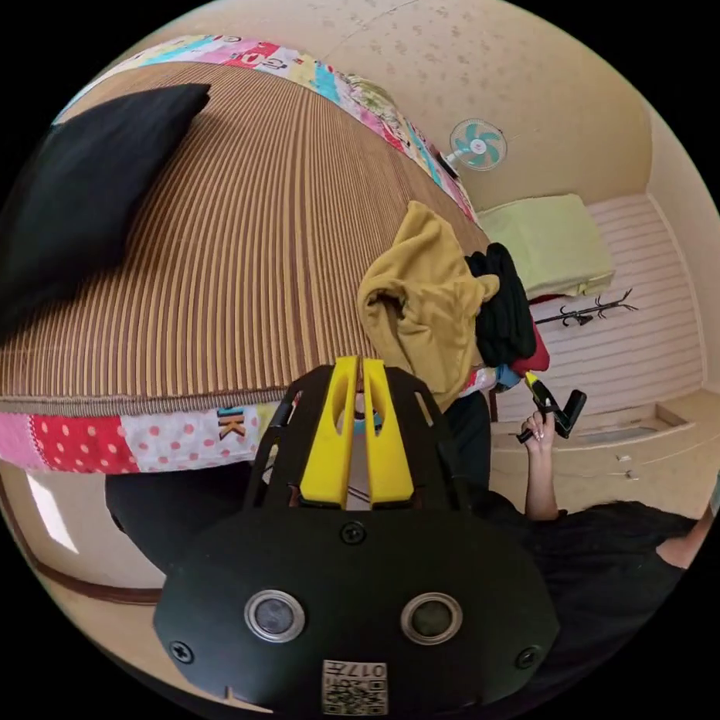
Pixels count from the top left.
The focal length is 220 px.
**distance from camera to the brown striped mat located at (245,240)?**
The camera is 21.4 centimeters from the brown striped mat located at (245,240).

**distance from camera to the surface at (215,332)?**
The camera is 18.3 centimeters from the surface at (215,332).

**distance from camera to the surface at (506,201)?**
The camera is 157.5 centimeters from the surface at (506,201).

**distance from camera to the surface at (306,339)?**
The camera is 25.0 centimeters from the surface at (306,339).

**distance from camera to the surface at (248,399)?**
The camera is 20.0 centimeters from the surface at (248,399).

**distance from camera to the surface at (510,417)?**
The camera is 246.0 centimeters from the surface at (510,417).

